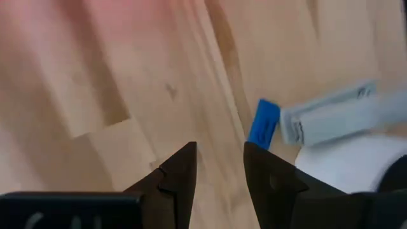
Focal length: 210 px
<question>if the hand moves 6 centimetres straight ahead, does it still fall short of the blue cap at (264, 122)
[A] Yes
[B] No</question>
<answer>A</answer>
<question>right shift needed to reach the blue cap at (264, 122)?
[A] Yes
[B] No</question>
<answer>A</answer>
